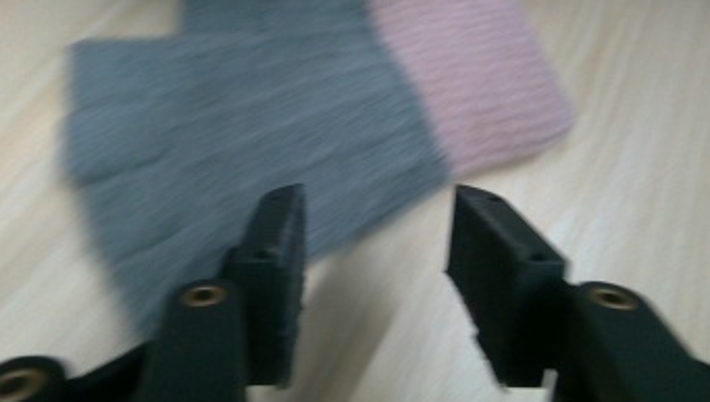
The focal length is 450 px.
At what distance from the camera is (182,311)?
6.5 cm

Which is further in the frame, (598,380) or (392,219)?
(392,219)

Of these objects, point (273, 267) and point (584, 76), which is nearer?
point (273, 267)

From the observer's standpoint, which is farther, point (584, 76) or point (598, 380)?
point (584, 76)

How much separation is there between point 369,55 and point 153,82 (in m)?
0.075

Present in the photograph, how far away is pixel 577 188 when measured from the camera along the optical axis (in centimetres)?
15.7

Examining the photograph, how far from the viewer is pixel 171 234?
0.417 feet

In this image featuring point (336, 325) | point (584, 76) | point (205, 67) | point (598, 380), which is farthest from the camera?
point (584, 76)

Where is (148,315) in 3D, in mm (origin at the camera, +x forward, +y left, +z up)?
(118, 55, -30)

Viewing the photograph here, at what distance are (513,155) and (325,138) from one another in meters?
0.065

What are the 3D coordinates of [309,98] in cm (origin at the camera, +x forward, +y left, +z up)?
(15.2, 1.6, 3.5)

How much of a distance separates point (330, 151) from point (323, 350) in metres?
0.061

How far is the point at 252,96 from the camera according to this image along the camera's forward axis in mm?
149

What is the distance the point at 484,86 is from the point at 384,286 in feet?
0.279

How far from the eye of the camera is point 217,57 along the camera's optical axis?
0.152 m

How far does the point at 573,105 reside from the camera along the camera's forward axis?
171 mm

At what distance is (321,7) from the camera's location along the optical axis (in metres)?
0.168

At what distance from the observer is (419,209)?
14.4 centimetres

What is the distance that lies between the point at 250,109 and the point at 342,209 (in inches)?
1.77

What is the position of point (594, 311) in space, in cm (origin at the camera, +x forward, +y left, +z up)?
(6.5, -3.4, -1.6)

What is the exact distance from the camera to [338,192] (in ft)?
0.462

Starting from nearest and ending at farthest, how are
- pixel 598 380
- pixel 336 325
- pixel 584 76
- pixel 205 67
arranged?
pixel 598 380, pixel 336 325, pixel 205 67, pixel 584 76

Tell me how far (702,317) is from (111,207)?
0.606 feet
